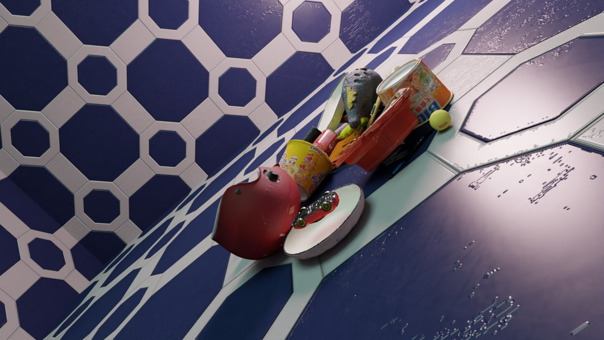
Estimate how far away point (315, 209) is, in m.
0.801
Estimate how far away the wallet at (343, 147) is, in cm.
116.8
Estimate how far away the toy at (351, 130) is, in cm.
125.5
